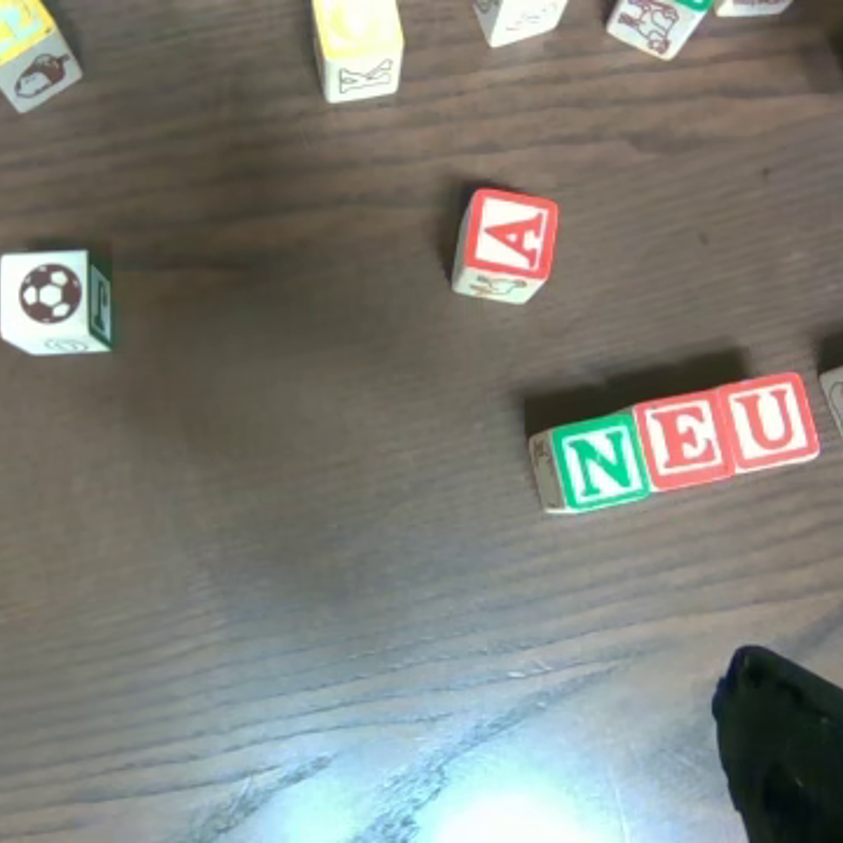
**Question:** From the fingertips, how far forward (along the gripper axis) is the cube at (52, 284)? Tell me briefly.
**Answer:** Looking down the gripper's axis, the fingertips are behind the cube at (52, 284) by 181 mm.

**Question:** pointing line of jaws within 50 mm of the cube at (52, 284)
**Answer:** No

